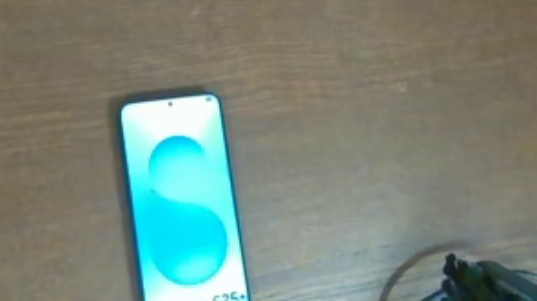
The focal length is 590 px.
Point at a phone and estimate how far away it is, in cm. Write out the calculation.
Position in the image: (187, 240)
Edges: (133, 218), (236, 205)
Apparent span = √((236 − 133)² + (218 − 205)²) = 104 px
True span ≈ 7.3 cm
Depth = focal length × true span / apparent span = 590 × 7.3 / 104 = 41.4 cm
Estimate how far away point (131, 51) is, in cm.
43.0
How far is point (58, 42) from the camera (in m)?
0.417
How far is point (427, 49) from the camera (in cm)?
50.0
